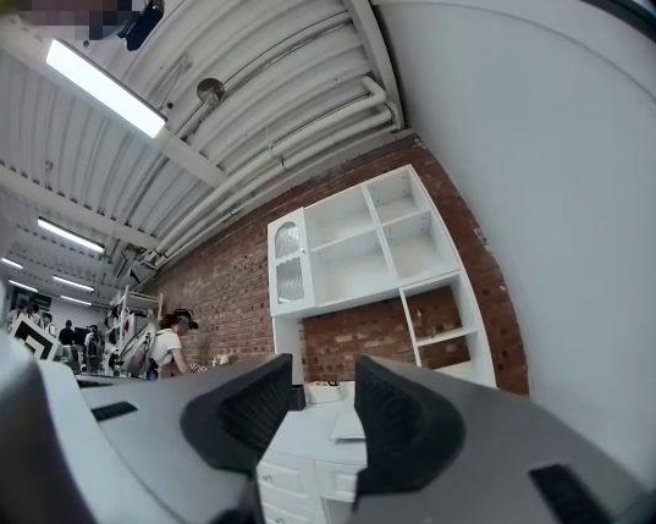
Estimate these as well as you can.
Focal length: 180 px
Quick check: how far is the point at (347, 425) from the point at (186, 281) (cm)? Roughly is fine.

266 centimetres.

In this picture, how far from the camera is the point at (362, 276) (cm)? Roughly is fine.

111 centimetres.

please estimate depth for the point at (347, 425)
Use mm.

540 millimetres.

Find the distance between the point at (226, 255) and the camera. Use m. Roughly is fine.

1.89 metres.

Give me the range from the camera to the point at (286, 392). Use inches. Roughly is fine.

4 inches.

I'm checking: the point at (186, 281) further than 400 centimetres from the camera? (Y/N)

N.

